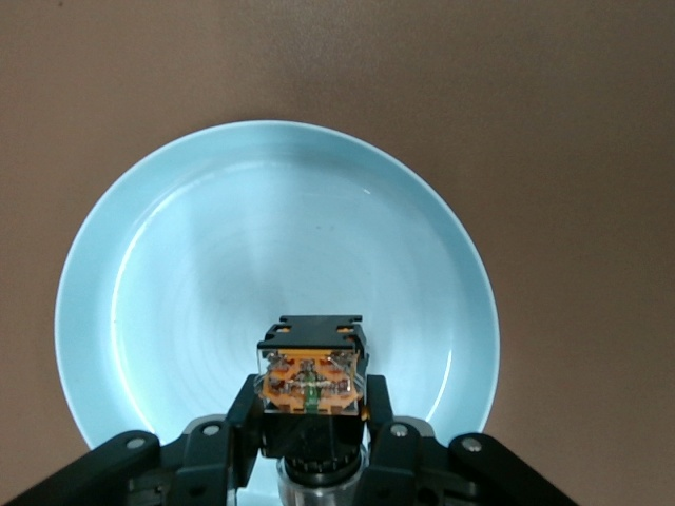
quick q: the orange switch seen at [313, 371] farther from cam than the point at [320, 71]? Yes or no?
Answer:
No.
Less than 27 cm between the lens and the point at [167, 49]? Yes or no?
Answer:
Yes.
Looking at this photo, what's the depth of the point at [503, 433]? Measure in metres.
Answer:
About 0.187 m from the camera.
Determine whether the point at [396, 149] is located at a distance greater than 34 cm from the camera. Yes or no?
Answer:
No.
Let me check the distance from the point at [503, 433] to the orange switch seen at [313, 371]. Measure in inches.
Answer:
I'd say 4.4 in.
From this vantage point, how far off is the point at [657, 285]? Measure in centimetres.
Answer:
The depth is 17.5 cm.
